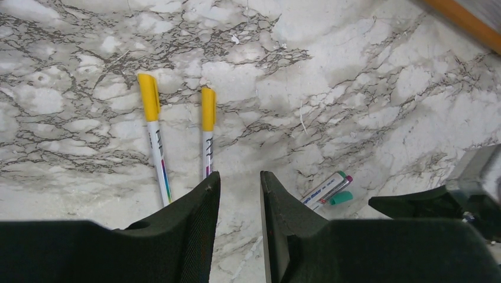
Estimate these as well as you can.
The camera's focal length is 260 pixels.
[request] Suppose this picture is shown in a mirrored, selfie-style preview. Does the yellow cap @ (146, 81) appear on the right or left side of the teal cap @ (343, 196)?
[reply] right
[request] To bring the teal cap @ (343, 196) horizontally closer to the yellow cap @ (146, 81), is moving it rightward in the image the wrong way?
[reply] yes
